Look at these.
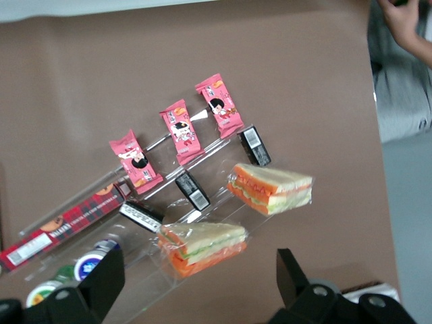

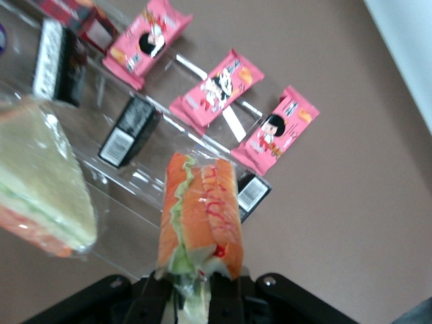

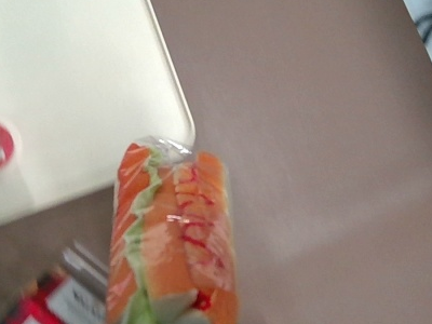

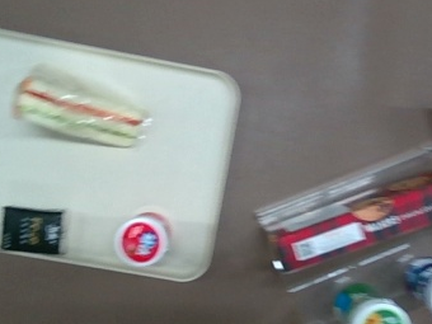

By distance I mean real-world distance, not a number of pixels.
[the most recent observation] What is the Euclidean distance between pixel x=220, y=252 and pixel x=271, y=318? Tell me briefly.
That's roughly 10.9cm.
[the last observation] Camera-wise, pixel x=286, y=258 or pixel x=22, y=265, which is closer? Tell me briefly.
Pixel x=286, y=258, I think.
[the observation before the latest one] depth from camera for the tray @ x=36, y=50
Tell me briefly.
I'd say 43.2cm.
